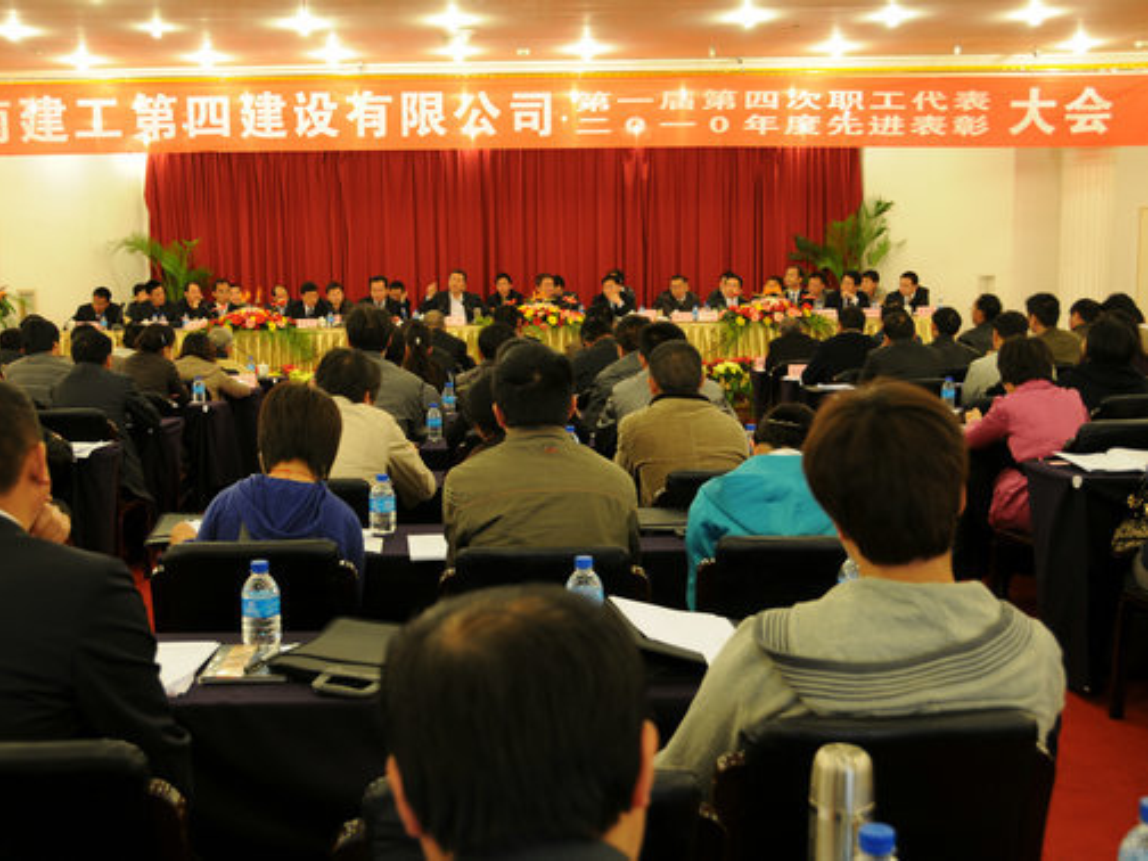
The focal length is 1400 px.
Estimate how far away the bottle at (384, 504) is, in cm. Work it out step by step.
Endpoints: (382, 473), (382, 535)
Physical span ≈ 16.7 cm
Span in pixels = 535 − 473 = 62 px
Distance from the camera = focal length × physical span ÷ span in pixels = 1400 × 16.7 ÷ 62 = 377.1 cm
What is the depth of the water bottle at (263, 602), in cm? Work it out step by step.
Endpoints: (260, 559), (263, 657)
Physical span ≈ 17.6 cm
Span in pixels = √((263 − 260)² + (657 − 559)²) = 98 px
Distance from the camera = focal length × physical span ÷ span in pixels = 1400 × 17.6 ÷ 98 = 251.4 cm
